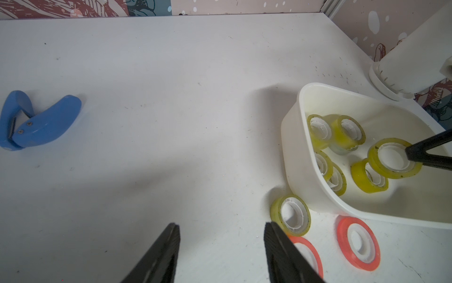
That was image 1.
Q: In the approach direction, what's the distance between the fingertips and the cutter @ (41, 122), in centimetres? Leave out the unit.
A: 8.2
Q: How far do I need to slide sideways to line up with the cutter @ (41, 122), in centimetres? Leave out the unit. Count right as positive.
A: -17.6
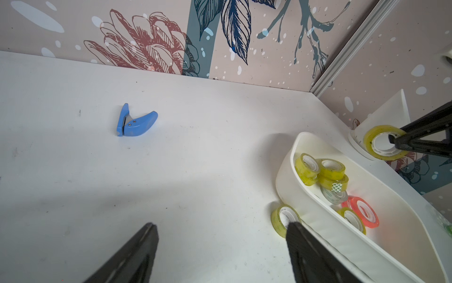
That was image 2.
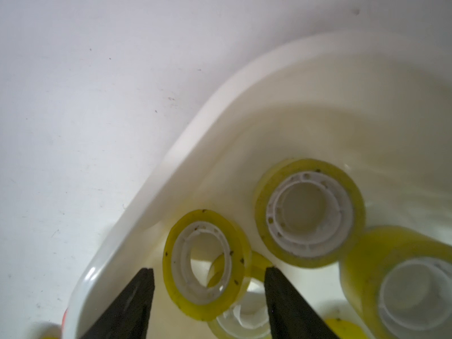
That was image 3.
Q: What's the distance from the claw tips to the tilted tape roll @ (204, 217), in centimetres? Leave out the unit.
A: 2.7
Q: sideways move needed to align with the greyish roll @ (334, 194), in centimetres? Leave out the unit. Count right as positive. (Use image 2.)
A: 22.0
